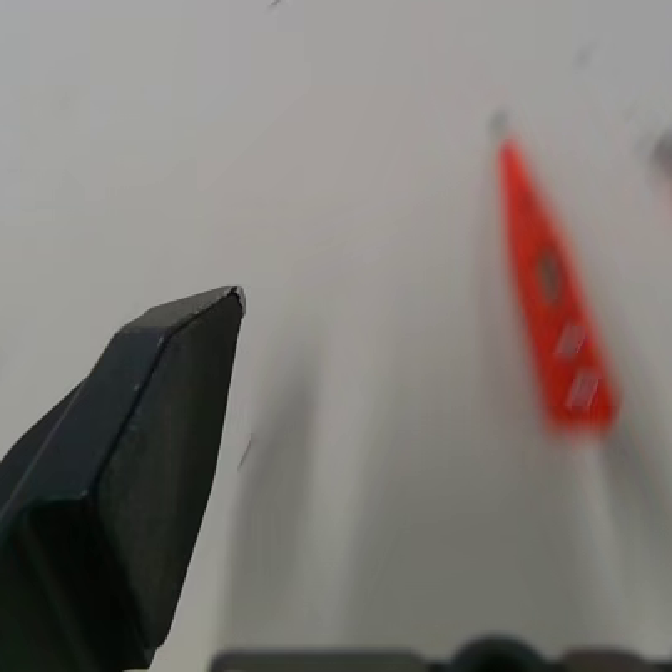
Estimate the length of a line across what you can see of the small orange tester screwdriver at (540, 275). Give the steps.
Actual size ≈ 1.6 cm
Opposite edges: (515, 282), (572, 267)
Apparent size = √((572 - 515)² + (282 - 267)²) = 59 px
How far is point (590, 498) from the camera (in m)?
0.145
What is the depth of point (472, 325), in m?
0.169
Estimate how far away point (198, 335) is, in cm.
8.3
